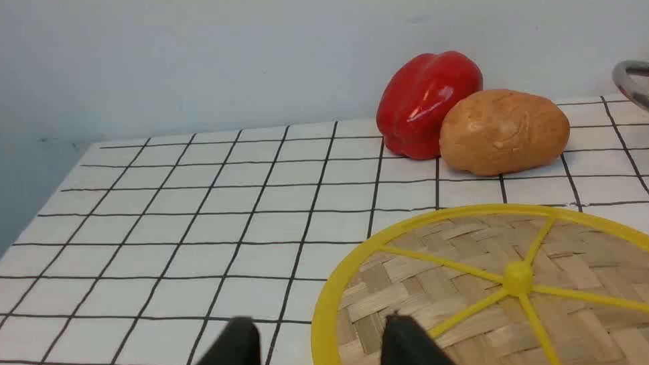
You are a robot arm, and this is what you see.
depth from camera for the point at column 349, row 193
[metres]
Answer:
about 0.475 metres
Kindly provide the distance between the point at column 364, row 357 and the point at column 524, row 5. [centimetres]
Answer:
about 35.5 centimetres
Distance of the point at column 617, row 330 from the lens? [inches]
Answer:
about 11.6 inches
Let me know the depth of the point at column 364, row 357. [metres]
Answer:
about 0.310 metres
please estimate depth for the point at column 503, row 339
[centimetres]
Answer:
about 29.4 centimetres
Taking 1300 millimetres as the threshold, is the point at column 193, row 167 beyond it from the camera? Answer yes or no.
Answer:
no
